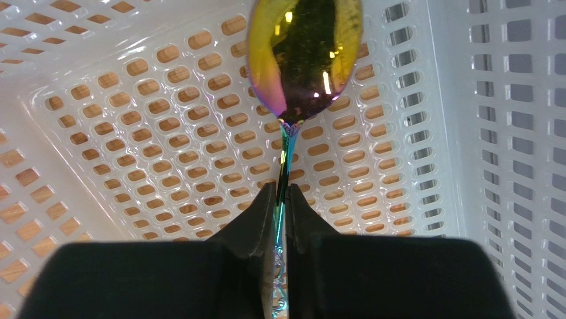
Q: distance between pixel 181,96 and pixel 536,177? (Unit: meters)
0.150
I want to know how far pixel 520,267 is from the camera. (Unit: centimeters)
13.4
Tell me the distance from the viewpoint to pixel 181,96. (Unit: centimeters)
13.4
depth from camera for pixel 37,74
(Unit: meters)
0.126
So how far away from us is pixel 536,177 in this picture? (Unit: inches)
4.2
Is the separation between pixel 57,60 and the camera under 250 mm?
Yes
